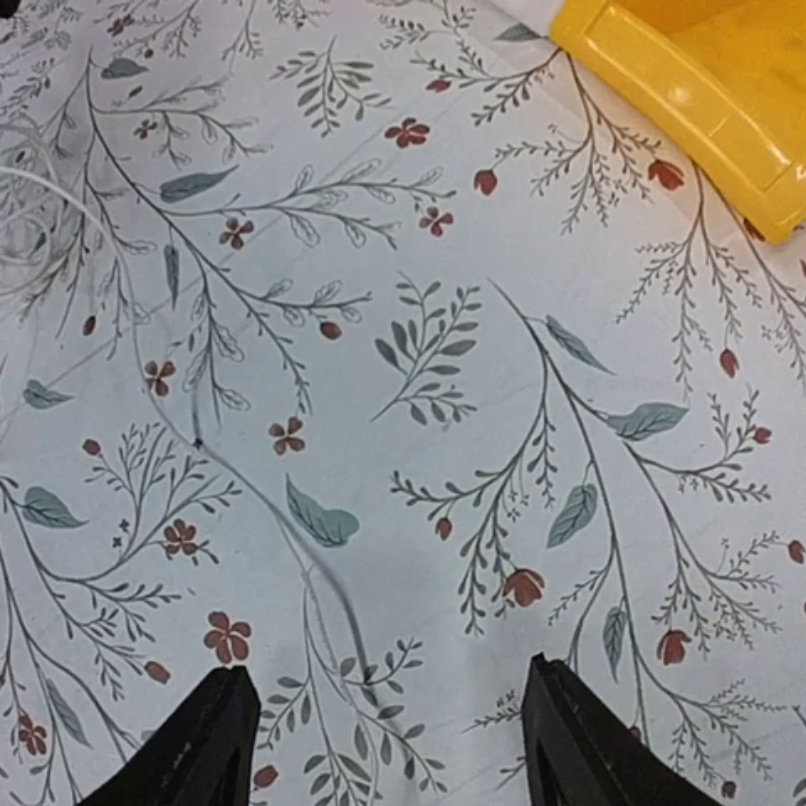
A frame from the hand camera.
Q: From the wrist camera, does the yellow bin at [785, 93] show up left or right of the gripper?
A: Right
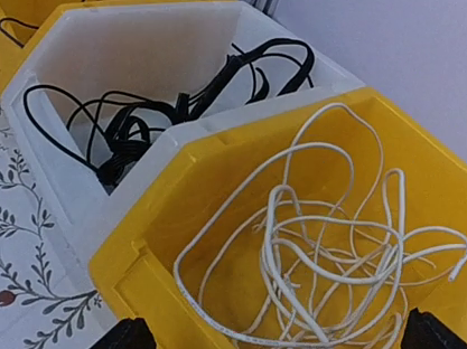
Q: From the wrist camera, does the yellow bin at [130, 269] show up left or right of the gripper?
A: Left
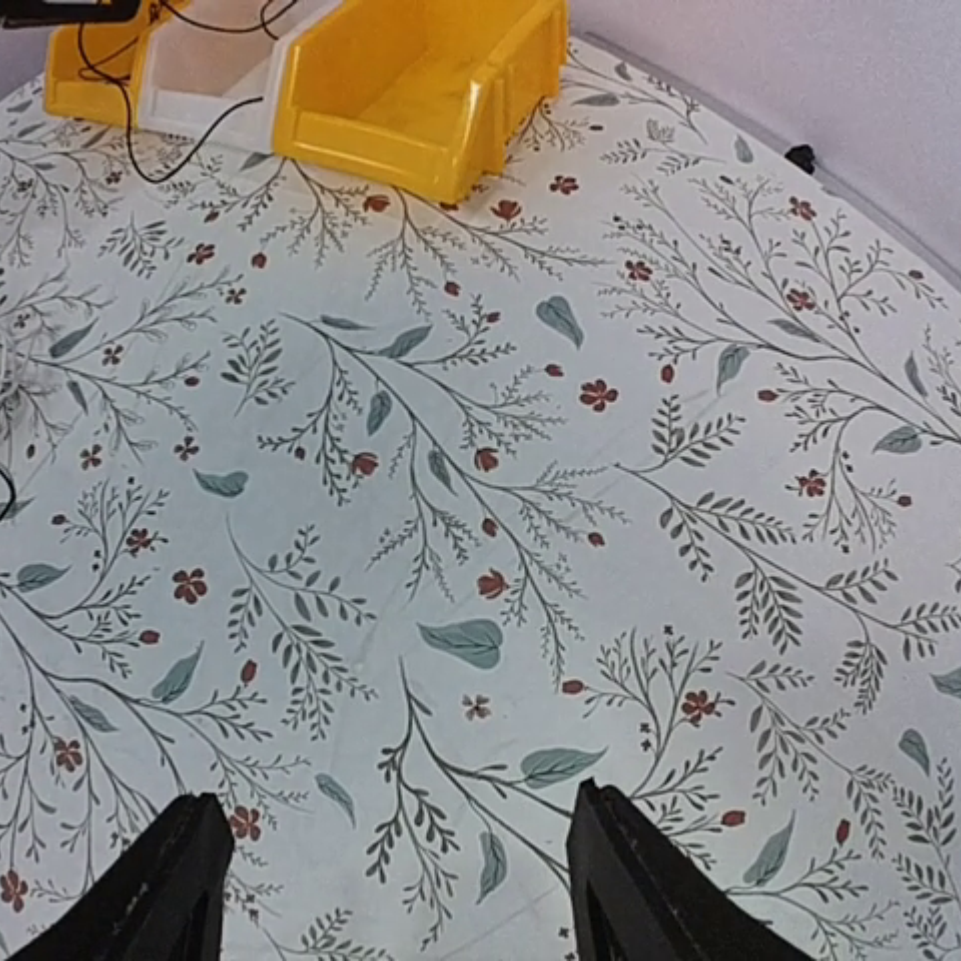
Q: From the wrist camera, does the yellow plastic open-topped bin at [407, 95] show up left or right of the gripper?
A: Right
